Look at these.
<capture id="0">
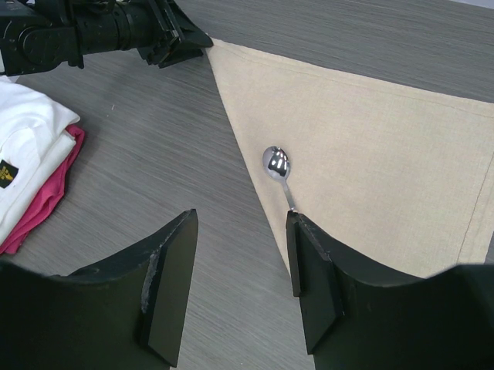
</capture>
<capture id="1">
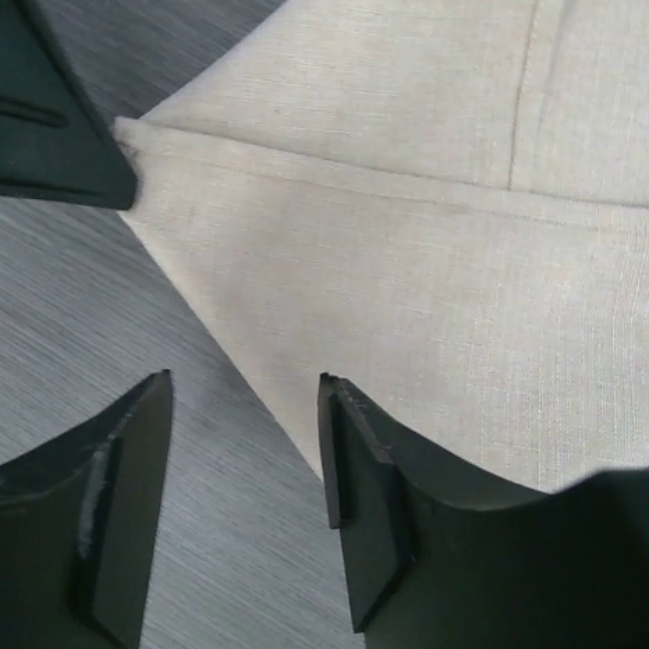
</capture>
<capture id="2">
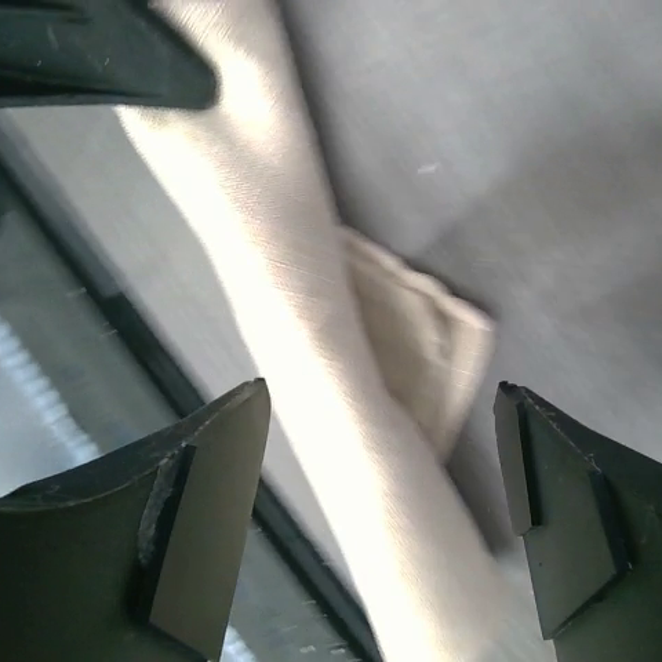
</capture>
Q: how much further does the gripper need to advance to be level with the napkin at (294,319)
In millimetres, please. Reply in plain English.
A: In the pointing direction, the distance still to close between the jaws and the napkin at (294,319) is 36 millimeters.
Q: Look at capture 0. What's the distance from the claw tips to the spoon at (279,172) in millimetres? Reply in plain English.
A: The gap from the gripper tips to the spoon at (279,172) is around 267 millimeters.
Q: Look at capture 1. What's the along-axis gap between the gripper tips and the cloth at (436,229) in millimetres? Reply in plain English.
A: The forward offset of the cloth at (436,229) from the gripper's fingertips along the approach axis is 84 millimeters.
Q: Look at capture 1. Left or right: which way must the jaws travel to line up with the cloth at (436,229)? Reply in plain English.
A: The cloth at (436,229) is positioned to the gripper's right.
